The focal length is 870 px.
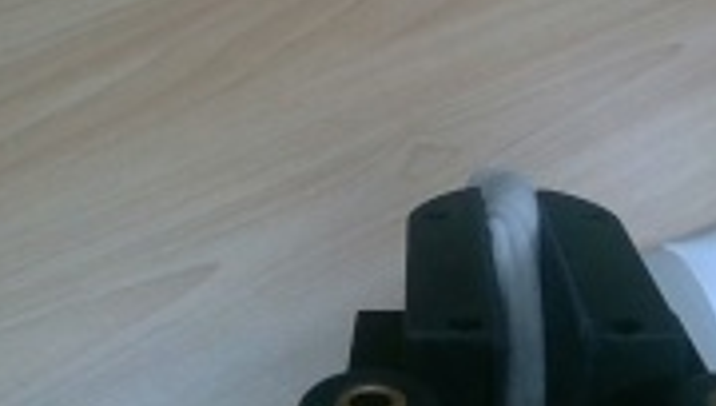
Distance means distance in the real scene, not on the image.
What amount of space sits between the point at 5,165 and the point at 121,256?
51mm

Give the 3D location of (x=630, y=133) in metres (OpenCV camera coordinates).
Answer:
(0.091, -0.023, 0.280)

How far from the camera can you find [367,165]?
275 mm

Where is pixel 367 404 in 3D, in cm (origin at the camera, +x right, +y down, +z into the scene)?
(0.1, 1.7, 7.4)

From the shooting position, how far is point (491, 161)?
0.276m

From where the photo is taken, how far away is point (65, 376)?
245mm

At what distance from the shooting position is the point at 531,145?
278 mm

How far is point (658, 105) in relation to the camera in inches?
11.22

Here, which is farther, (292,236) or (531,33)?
(531,33)

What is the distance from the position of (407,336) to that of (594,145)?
0.704ft

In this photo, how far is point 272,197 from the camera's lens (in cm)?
27.1

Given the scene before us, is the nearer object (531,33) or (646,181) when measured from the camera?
(646,181)

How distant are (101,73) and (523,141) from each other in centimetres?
14.2

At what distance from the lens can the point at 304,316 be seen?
0.827 feet

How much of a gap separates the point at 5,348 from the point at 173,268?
5.0 cm

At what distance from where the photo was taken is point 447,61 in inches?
11.61

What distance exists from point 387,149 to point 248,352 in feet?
0.257

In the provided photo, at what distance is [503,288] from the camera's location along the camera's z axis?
0.314 ft

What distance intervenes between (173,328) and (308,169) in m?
0.064

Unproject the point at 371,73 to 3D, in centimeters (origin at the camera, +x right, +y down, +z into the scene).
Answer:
(0.5, -4.4, 29.3)
